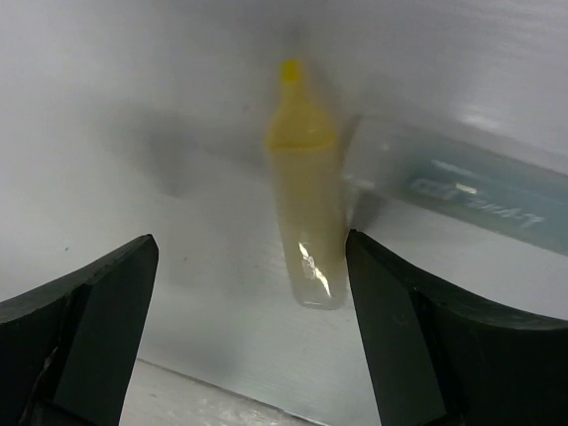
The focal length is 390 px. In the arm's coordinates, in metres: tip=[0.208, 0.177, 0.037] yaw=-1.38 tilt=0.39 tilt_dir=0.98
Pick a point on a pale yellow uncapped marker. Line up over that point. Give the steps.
Pale yellow uncapped marker: pixel (307, 208)
Going straight down, the gripper lands at: (260, 220)
Offset right in the image ≈ 0.019 m
Offset up in the image ≈ 0.015 m
Image right, in the arm's axes = (cos(yaw), sin(yaw)) = (cos(-1.38), sin(-1.38)) = (0.190, -0.982)
Image up, in the arm's axes = (-sin(yaw), cos(yaw)) = (0.982, 0.190)
Move = offset right × image right + offset up × image up = 0.019 × (0.190, -0.982) + 0.015 × (0.982, 0.190) = (0.018, -0.016) m
Goal = tip + move = (0.208, 0.177) + (0.018, -0.016) = (0.226, 0.161) m
Length of the move = √(0.018² + (-0.016)²) = 0.024 m
Lined up before moving (within 0.02 m)? 0.024 ≥ 0.02, so no
